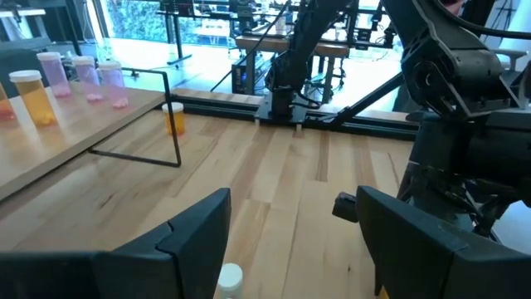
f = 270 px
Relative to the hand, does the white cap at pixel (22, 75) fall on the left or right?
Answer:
Left.
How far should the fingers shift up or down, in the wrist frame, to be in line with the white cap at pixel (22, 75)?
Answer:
3.4 cm up.
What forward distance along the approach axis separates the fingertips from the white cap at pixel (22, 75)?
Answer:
20.4 cm.
